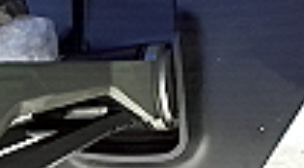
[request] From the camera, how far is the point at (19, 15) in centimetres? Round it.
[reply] 32
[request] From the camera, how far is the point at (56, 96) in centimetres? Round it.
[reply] 19
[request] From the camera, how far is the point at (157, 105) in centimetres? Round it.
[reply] 33
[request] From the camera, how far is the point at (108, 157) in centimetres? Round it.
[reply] 43
